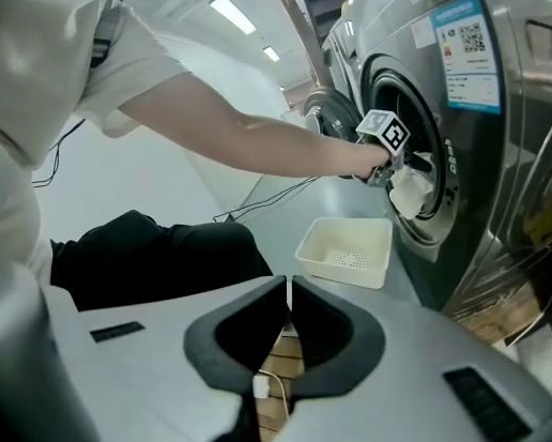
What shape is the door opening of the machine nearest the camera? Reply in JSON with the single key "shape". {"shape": "round"}
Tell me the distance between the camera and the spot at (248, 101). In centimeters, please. 214.2 centimetres.
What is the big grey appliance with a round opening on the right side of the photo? It is a front-loading laundry machine, such as a washing machine.
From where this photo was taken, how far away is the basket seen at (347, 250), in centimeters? 72.2 centimetres.
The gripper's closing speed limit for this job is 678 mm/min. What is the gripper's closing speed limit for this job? The gripper's closing speed limit is 678 mm/min.
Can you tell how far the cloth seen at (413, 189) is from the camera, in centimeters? 31.6 centimetres.
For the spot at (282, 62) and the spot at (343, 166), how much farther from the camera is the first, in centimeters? 275.3 centimetres.
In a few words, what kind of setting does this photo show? Indoors, beside a row of laundry machines
